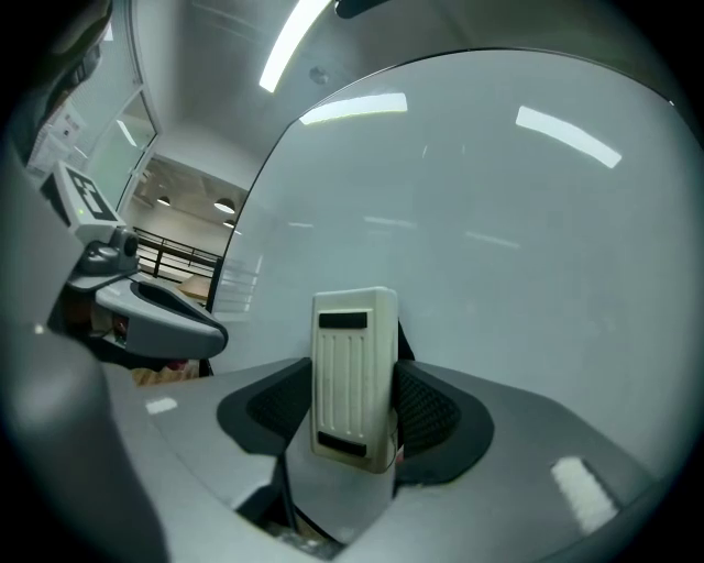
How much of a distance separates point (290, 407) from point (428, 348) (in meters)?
0.098

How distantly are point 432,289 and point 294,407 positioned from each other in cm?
11.8

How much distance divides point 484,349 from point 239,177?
324.7 centimetres

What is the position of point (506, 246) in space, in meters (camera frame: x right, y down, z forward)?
(0.107, -0.021, 0.090)

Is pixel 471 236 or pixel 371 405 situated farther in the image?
pixel 471 236

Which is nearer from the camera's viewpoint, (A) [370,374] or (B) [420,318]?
(A) [370,374]

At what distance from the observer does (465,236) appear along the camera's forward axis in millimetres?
107

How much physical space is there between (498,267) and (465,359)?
0.216ft

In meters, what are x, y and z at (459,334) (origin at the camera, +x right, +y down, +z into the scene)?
(0.072, 0.039, 0.098)

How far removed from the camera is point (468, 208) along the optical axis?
0.361 feet

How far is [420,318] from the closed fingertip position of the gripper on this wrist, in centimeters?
6.2

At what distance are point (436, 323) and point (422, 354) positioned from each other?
29 millimetres

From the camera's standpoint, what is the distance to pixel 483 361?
0.084 m

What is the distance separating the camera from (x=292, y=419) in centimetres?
7.0

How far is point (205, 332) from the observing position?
0.108 m

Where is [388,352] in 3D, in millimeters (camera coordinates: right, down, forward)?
(19, 40, 82)

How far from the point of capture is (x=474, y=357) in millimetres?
88

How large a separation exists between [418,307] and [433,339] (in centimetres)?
2.6

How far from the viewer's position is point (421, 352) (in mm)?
120

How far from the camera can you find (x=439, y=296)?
0.112 metres

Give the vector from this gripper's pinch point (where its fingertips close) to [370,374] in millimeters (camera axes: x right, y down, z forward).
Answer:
(16, -3, -29)

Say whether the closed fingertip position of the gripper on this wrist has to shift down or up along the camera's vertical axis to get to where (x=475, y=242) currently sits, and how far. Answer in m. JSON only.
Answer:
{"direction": "up", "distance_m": 0.078}

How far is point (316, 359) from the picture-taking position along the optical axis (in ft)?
0.307
